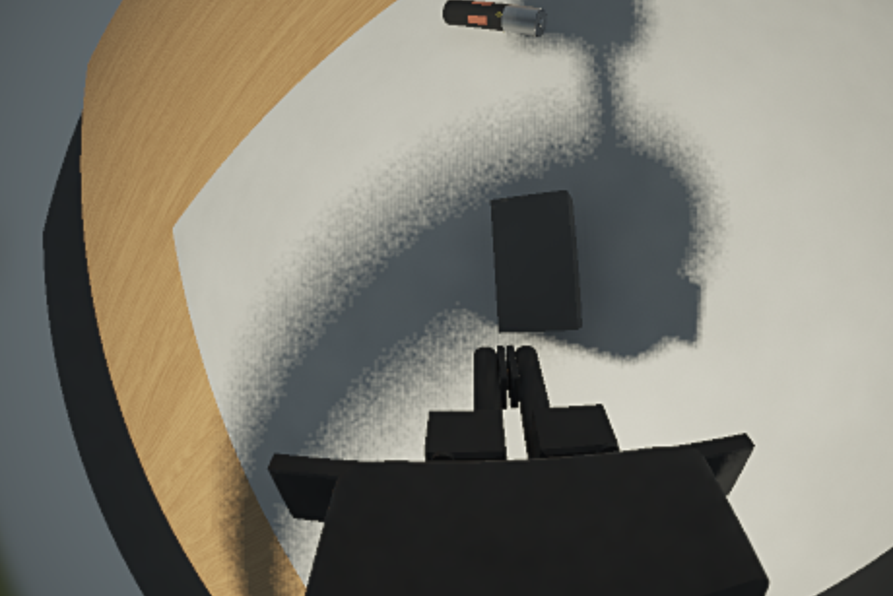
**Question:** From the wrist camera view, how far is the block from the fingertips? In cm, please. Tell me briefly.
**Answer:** My estimate: 3.8 cm.

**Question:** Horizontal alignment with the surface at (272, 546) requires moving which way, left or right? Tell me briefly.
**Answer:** Left, judging by the image.

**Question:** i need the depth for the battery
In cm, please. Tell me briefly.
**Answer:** Roughly 16.2 cm.

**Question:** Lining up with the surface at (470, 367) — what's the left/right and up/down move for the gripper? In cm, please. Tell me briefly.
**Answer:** Jog 1.2 cm left and 2.4 cm down.

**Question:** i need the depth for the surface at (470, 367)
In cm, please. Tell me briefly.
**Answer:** Its depth is about 17.5 cm.

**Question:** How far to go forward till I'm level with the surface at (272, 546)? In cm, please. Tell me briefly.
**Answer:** 1.8 cm from the fingertips.

